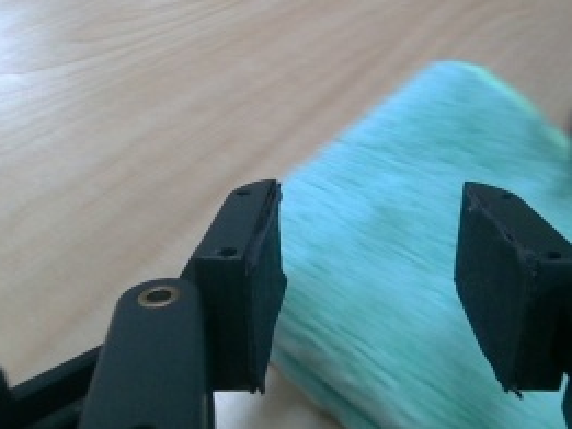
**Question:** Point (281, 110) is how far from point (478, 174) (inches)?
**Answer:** 3.2 in

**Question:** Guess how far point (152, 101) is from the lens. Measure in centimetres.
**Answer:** 19.4 cm

